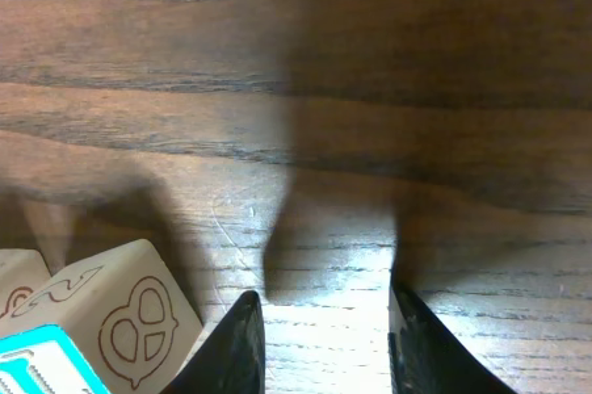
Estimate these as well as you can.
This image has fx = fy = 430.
Prompt: For the next grasp on the wooden block located at column 88, row 347, shift left or shift right?
Response: left

